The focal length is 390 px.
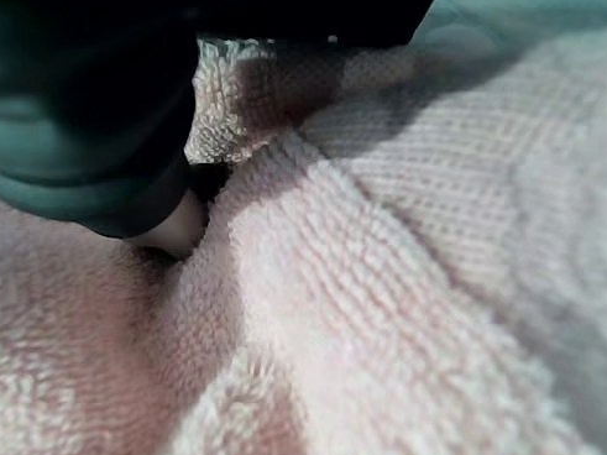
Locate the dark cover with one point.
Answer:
[57,88]

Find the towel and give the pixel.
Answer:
(428, 301)

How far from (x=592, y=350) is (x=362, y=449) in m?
0.04

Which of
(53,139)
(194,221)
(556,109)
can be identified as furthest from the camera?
(556,109)

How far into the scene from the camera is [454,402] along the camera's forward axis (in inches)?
2.43

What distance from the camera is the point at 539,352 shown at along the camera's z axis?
66 millimetres

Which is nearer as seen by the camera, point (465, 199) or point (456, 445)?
point (456, 445)

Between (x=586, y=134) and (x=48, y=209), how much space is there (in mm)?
106

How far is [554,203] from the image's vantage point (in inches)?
3.30

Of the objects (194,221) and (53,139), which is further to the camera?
(194,221)

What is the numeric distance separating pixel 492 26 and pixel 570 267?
2.99 inches

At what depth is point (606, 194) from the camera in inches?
3.35

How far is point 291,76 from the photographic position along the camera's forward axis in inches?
3.12

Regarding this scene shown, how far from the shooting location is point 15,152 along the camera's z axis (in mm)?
48

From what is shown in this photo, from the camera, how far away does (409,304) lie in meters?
0.07

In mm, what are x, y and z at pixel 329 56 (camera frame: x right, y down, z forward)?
(5, -34, 80)

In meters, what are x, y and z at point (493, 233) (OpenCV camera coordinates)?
(0.035, 0.001, 0.078)

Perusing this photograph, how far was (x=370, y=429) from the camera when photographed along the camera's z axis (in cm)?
6.5

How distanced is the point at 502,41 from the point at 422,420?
9.5 centimetres
